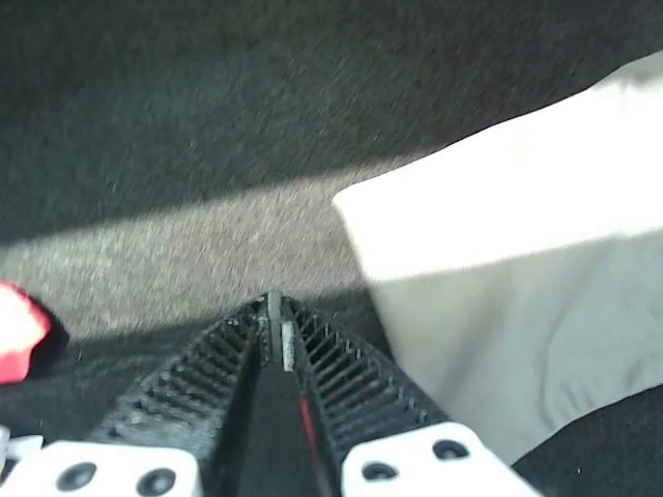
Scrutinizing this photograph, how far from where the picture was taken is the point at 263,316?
127 mm

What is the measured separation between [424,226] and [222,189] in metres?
0.10

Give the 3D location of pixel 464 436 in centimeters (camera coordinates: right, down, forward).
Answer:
(2.4, 3.3, 8.0)

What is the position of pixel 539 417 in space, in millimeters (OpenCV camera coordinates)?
(114, 91, 245)

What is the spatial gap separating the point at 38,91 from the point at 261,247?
0.12 meters

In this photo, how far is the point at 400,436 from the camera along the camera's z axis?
3.16 inches

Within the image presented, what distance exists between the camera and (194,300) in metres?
0.23

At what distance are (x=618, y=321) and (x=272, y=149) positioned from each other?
0.626 ft

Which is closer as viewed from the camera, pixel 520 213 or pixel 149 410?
pixel 149 410

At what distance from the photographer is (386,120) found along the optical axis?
0.716 ft

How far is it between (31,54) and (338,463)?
22.7cm

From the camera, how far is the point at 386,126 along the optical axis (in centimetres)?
21.9

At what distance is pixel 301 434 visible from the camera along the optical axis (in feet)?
0.82

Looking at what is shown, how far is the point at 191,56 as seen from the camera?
0.696 ft

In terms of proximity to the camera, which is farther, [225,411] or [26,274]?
[26,274]

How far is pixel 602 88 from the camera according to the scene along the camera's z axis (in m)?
0.21

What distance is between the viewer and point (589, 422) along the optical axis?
24.7 cm

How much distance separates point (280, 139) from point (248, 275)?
6.8 centimetres

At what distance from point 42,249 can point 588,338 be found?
0.893ft

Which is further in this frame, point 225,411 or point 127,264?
point 127,264

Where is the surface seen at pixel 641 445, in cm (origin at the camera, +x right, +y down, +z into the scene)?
(17.2, 10.9, 25.0)
